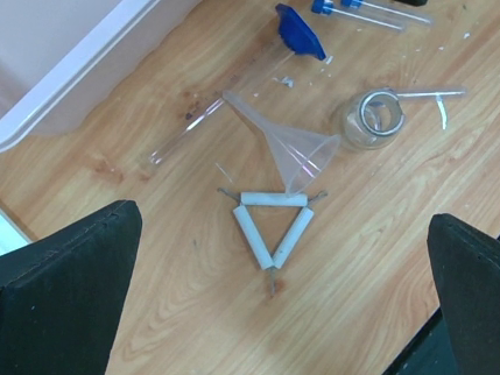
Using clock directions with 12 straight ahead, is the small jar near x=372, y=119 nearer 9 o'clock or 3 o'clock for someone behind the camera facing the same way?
3 o'clock

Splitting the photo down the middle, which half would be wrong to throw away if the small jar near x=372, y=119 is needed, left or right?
right

